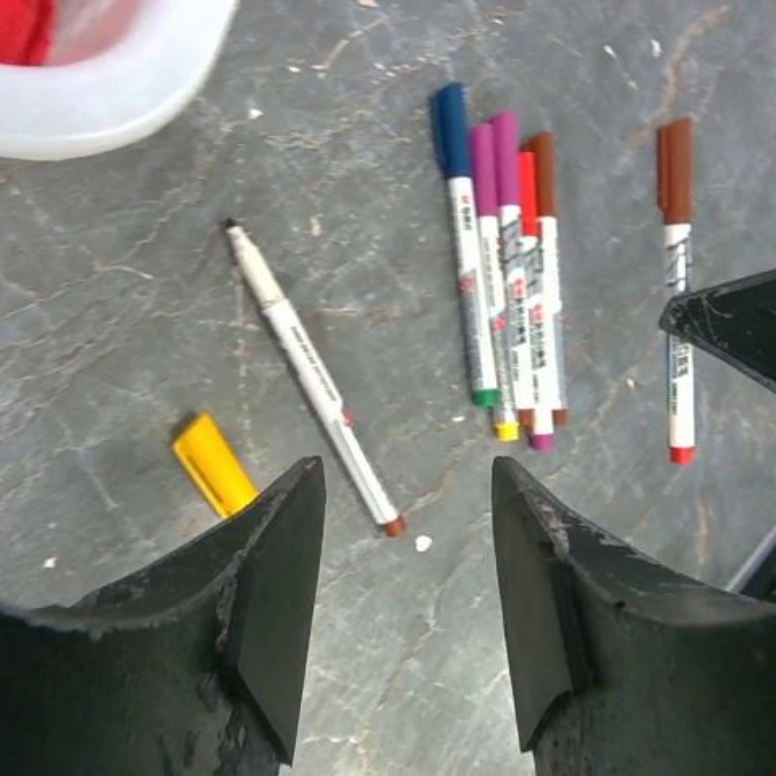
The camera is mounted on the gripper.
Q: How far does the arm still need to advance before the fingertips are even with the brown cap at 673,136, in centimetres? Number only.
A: 14.8
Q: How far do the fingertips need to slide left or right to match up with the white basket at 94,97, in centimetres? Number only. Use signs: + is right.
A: -4.9
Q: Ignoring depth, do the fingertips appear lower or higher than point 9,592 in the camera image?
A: Higher
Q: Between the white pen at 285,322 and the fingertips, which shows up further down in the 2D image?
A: The fingertips
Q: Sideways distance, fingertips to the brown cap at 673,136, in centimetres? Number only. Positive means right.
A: +10.3
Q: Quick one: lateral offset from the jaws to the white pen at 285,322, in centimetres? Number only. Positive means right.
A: -4.3
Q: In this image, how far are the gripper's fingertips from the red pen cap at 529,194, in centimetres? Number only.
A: 18.6
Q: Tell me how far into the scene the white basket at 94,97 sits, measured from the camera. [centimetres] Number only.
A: 10.1
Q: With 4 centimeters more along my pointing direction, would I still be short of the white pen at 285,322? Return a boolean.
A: True
